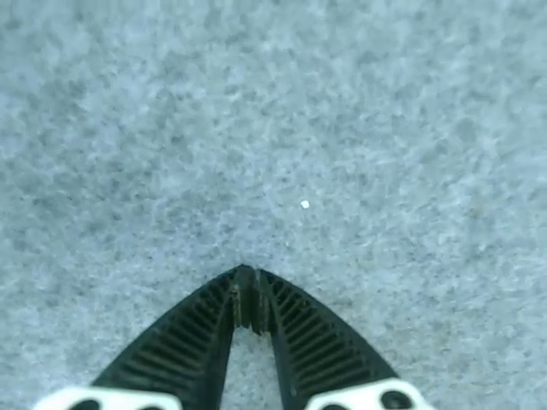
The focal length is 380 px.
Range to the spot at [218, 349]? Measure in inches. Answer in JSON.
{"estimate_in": 3.7}
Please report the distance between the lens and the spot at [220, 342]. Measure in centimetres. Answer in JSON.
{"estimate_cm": 9.7}
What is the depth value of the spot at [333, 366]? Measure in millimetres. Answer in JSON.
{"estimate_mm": 87}
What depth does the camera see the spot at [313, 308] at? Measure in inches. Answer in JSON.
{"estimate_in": 4.1}
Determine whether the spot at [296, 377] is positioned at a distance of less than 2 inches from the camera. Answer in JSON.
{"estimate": false}
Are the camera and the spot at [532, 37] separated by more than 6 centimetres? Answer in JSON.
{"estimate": true}
